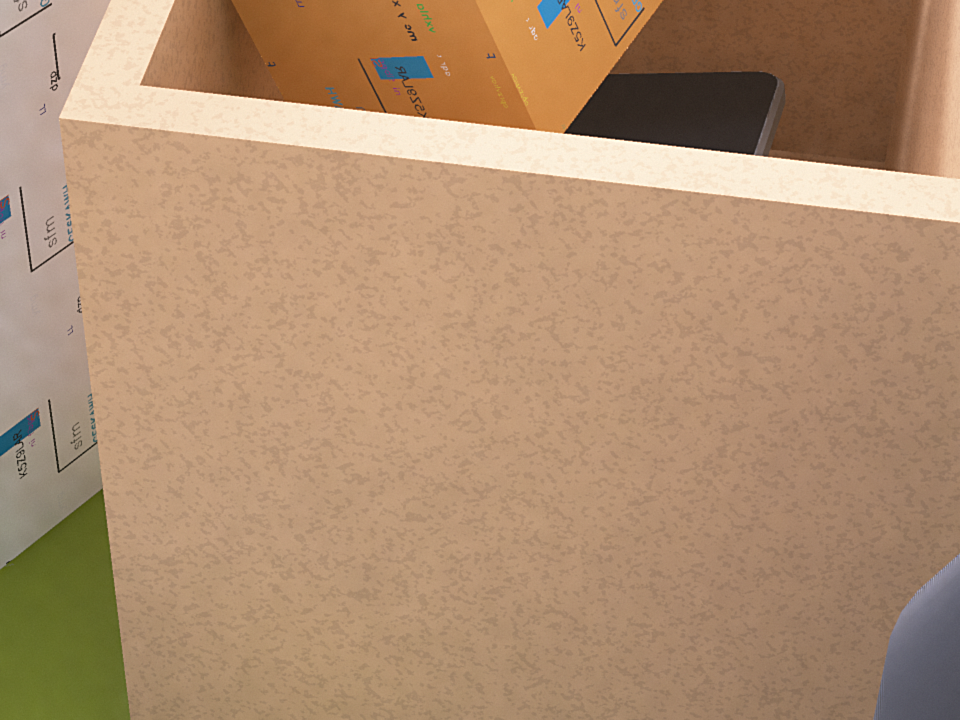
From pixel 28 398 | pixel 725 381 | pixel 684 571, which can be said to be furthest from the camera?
pixel 28 398

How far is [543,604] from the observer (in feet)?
2.021

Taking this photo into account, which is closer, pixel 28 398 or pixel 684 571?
pixel 684 571

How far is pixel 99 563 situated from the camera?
738 mm

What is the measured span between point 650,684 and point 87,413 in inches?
7.73

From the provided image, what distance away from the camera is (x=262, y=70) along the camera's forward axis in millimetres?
672

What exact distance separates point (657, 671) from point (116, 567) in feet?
0.442

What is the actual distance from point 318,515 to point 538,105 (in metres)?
0.110

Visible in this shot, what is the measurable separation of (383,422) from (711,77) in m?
0.285

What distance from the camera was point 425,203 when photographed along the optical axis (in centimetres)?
53.5

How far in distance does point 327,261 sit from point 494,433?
5.9 cm

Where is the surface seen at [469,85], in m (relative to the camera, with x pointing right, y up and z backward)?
(-0.002, 0.063, -0.587)

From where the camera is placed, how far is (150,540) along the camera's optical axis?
0.622 m

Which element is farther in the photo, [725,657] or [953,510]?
[725,657]

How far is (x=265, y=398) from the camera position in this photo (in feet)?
1.910

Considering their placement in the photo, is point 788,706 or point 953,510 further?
point 788,706

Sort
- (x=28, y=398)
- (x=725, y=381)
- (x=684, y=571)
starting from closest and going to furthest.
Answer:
(x=725, y=381), (x=684, y=571), (x=28, y=398)

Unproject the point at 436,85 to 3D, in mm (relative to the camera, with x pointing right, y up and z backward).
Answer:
(-10, 63, -593)

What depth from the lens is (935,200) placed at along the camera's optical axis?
521 mm

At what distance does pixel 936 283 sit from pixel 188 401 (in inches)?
6.78

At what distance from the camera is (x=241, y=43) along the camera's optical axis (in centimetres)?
64.1

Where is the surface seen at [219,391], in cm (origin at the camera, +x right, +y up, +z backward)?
(-5.9, -0.7, -58.3)

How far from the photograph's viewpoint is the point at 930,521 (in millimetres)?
576
